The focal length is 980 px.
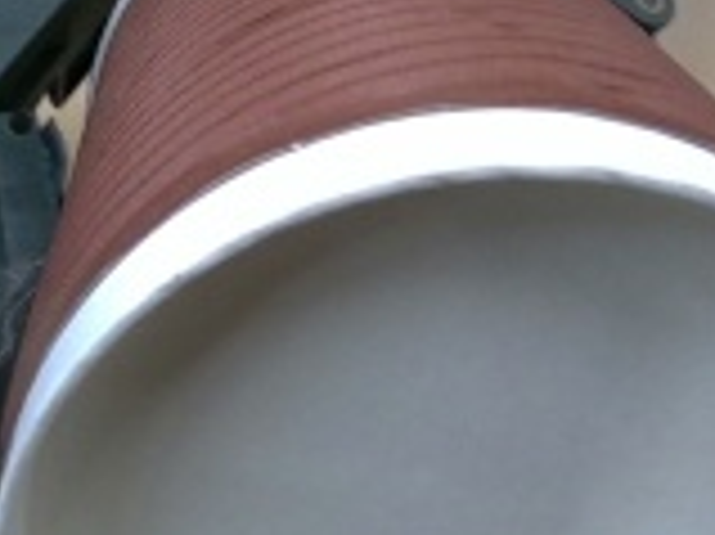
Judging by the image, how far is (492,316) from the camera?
0.06m

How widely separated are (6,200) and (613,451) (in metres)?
0.11

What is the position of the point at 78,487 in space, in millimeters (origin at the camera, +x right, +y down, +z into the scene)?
(-18, 15, 64)

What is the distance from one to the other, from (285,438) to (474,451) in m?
0.01

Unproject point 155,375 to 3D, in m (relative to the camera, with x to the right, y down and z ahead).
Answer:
(-0.013, 0.007, 0.061)

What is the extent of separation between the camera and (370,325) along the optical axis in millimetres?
61

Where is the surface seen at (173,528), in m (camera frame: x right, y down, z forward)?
(-0.013, 0.018, 0.066)

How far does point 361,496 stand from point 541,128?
2.8cm

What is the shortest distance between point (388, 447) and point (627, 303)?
0.059 feet

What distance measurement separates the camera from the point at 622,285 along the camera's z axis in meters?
0.06

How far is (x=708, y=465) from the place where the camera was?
6.8 cm

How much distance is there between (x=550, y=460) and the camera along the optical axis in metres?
0.07

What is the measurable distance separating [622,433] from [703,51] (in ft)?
0.90

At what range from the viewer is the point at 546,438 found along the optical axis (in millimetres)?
66

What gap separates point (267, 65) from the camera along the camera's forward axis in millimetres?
66

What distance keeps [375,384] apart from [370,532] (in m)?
0.01

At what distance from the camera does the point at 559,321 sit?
0.06 m

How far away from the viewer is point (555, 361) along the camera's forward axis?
6.3cm
